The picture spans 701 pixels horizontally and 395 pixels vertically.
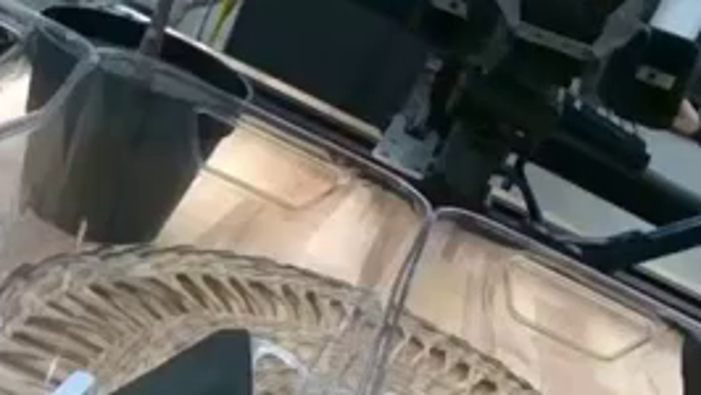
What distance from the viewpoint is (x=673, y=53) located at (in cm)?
53.7

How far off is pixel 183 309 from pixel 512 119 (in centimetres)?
28.5

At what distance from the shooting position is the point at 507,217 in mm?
584

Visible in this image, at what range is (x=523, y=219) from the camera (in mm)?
590

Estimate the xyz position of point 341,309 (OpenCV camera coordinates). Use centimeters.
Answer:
(-0.4, 5.1, 38.5)

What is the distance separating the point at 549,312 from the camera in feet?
1.521

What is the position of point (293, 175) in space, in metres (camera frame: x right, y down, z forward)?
(-0.031, -0.012, 0.476)

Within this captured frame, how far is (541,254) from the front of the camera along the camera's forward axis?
0.509 meters

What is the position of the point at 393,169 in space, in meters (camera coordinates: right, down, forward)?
(0.030, -0.018, 0.568)

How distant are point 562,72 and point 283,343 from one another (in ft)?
0.936

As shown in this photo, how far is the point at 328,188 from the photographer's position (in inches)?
18.88

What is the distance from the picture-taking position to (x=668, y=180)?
0.724 metres

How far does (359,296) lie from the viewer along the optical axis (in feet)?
1.303

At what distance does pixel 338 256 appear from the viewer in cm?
42.2

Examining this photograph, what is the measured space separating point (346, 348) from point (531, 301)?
14.2 centimetres
